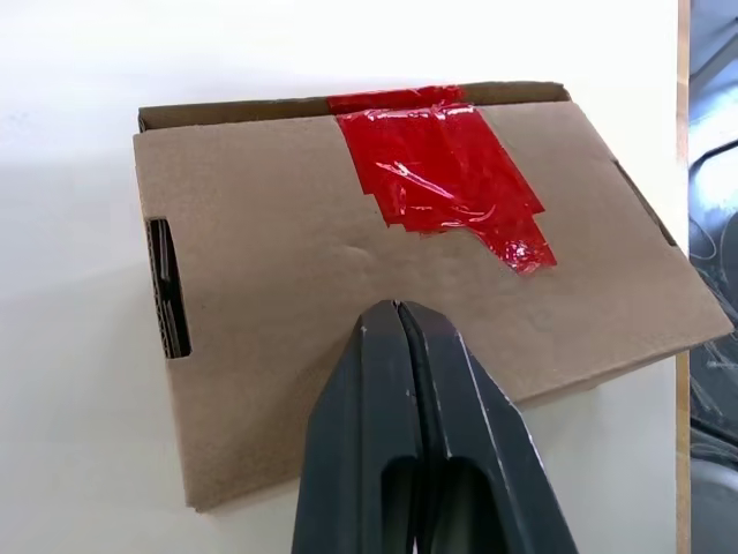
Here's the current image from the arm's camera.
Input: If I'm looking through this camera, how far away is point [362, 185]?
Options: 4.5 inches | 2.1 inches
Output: 4.5 inches
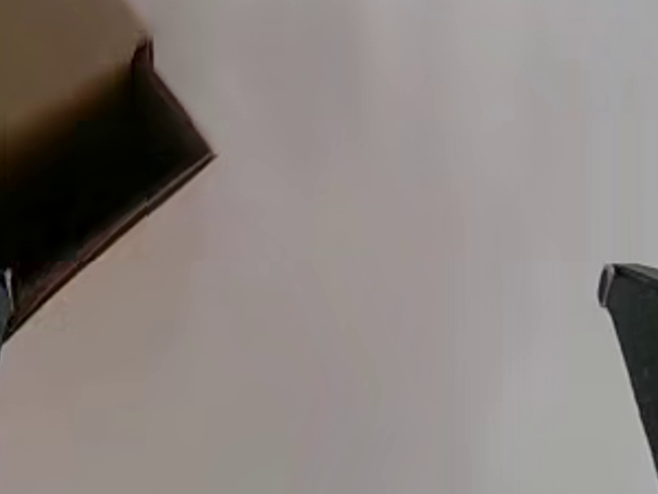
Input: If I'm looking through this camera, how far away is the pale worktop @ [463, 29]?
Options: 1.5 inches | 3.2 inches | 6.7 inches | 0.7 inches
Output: 6.7 inches
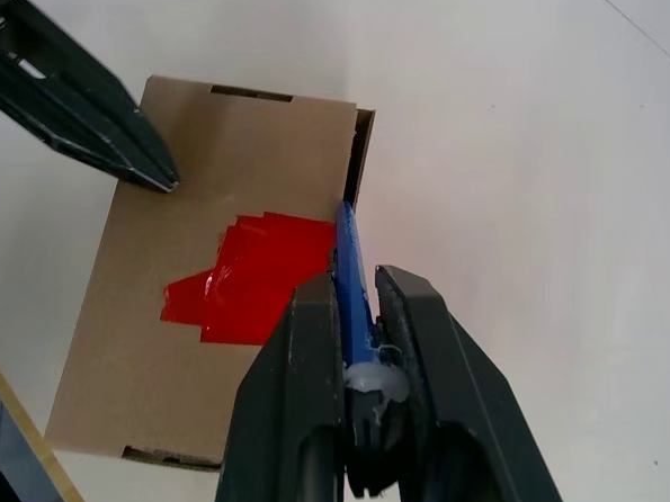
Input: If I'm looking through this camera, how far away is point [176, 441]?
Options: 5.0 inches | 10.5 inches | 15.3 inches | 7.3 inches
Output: 5.0 inches
